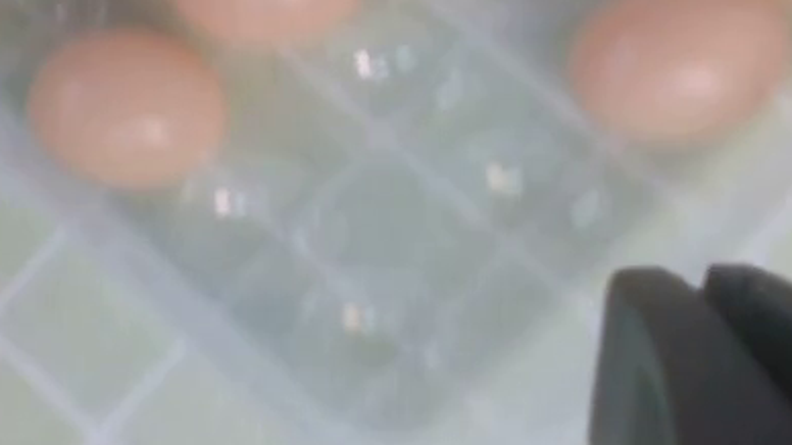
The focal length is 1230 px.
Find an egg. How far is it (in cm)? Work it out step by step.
Pixel: (123, 105)
Edge pixels: (27, 109), (225, 109)
Size in pixels = 225 − 27 = 198 px
True size ≈ 5.3 cm
Distance = focal length × true size ÷ size in pixels = 1230 × 5.3 ÷ 198 = 32.9 cm
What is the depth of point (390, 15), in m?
0.351
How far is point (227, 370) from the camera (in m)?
0.352
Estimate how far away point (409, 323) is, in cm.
34.5
